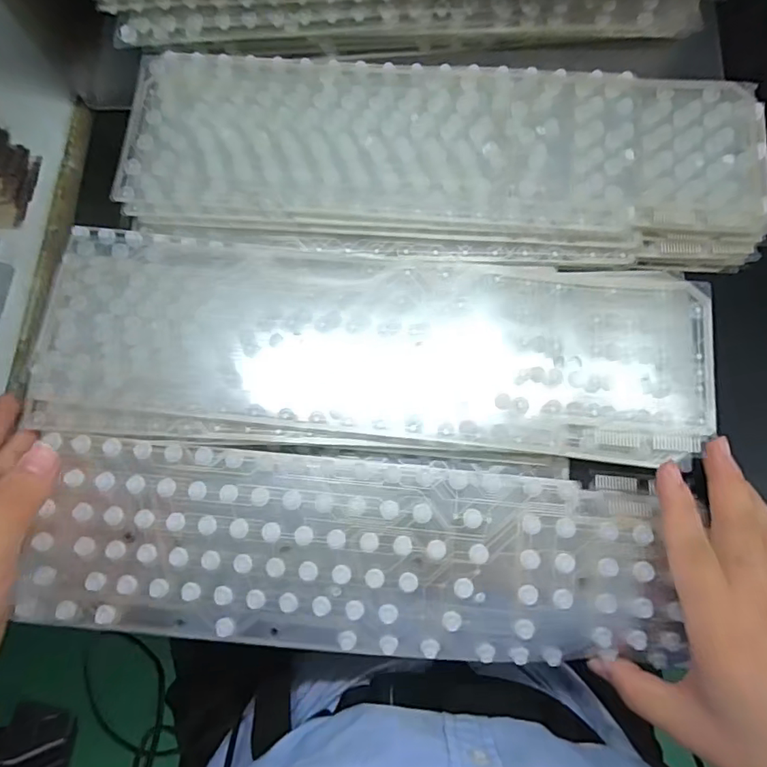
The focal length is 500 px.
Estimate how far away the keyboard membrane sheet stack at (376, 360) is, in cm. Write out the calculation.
Endpoints: (42, 326), (713, 382)
Actual size ≈ 42.3 cm
Size in the image = √((713 - 42)² + (382 - 326)²) = 673 px
Distance from the camera = focal length × actual size / size in the image = 500 × 42.3 / 673 = 31.4 cm
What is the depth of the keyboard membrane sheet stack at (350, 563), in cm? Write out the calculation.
Endpoints: (33, 533), (674, 589)
Actual size ≈ 37.9 cm
Size in the image = √((674 - 33)² + (589 - 533)²) = 643 px
Distance from the camera = focal length × actual size / size in the image = 500 × 37.9 / 643 = 29.5 cm
